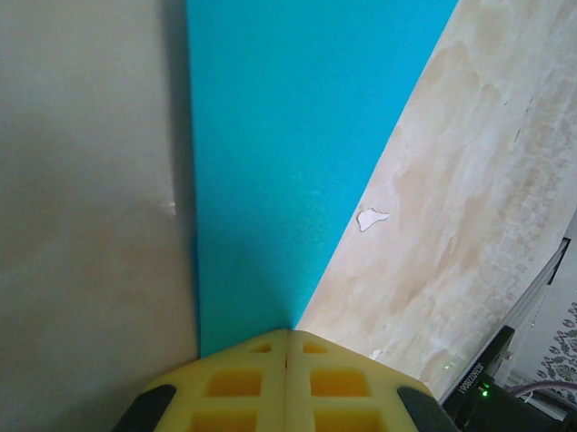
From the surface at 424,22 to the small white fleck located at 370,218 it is 5.0 centimetres.
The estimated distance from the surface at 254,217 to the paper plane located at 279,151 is 1.3 centimetres.
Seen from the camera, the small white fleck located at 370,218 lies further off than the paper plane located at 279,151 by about 3.8 centimetres.
